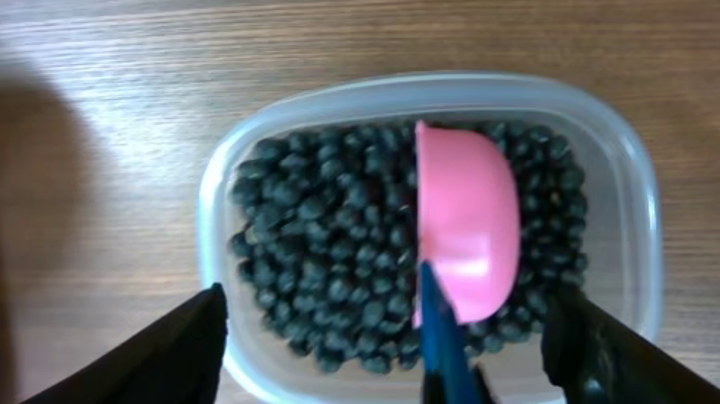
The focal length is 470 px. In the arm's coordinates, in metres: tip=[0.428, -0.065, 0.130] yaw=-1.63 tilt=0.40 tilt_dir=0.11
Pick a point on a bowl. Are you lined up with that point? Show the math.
Bowl: pixel (460, 96)
Where the gripper would land: (409, 225)
Error right in the picture ≈ 0.017 m
Error up in the picture ≈ 0.047 m
Picture right, in the arm's axes = (cos(yaw), sin(yaw)) = (cos(-1.63), sin(-1.63)) = (-0.059, -0.998)
Picture up, in the arm's axes = (-sin(yaw), cos(yaw)) = (0.998, -0.059)
Move = error right × picture right + error up × picture up = 0.017 × (-0.059, -0.998) + 0.047 × (0.998, -0.059) = (0.046, -0.020) m
Target = tip + move = (0.428, -0.065) + (0.046, -0.020) = (0.474, -0.085) m
Distance to move = √(0.046² + (-0.020)²) = 0.050 m
Lined up (within 0.02 m)? 0.050 ≥ 0.02, so no
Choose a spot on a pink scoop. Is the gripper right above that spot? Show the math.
Pink scoop: pixel (470, 208)
Where the gripper would land: (409, 225)
Error right in the picture ≈ 0.020 m
Error up in the picture ≈ 0.009 m
Picture right, in the arm's axes = (cos(yaw), sin(yaw)) = (cos(-1.63), sin(-1.63)) = (-0.059, -0.998)
Picture up, in the arm's axes = (-sin(yaw), cos(yaw)) = (0.998, -0.059)
Move = error right × picture right + error up × picture up = 0.020 × (-0.059, -0.998) + 0.009 × (0.998, -0.059) = (0.008, -0.020) m
Target = tip + move = (0.428, -0.065) + (0.008, -0.020) = (0.436, -0.085) m
Distance to move = √(0.008² + (-0.020)²) = 0.022 m
Lined up (within 0.02 m)? 0.022 ≥ 0.02, so no
